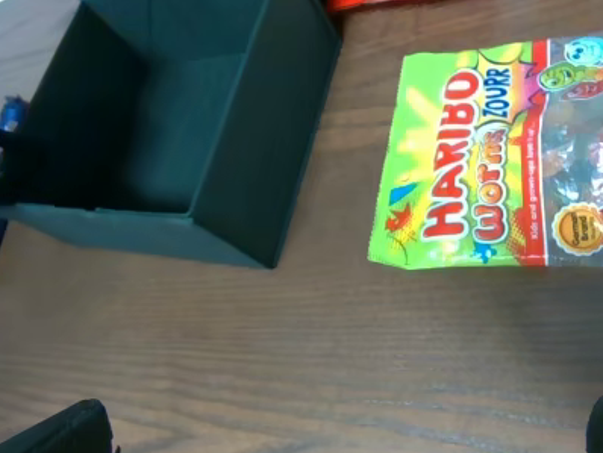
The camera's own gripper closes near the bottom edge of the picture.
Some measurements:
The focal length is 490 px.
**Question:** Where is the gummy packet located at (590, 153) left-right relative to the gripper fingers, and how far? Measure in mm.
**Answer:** right 116 millimeters

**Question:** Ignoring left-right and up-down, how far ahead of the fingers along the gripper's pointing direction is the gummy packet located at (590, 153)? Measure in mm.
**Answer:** 159 millimeters

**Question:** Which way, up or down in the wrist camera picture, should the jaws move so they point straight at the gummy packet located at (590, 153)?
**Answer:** up

